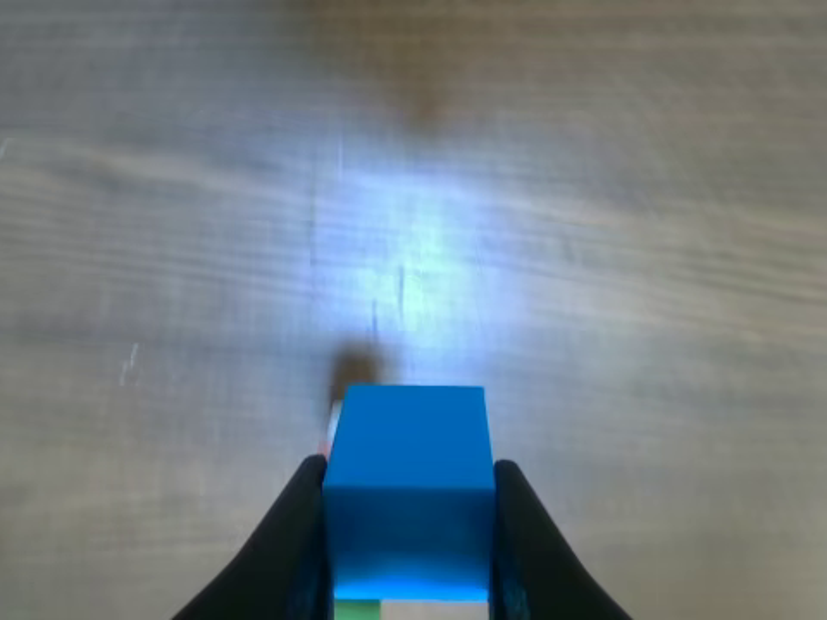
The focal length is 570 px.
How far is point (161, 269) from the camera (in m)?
0.220
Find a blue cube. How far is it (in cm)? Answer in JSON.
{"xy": [410, 489], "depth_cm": 7.9}
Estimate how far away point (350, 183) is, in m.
0.209
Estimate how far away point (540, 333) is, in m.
0.235
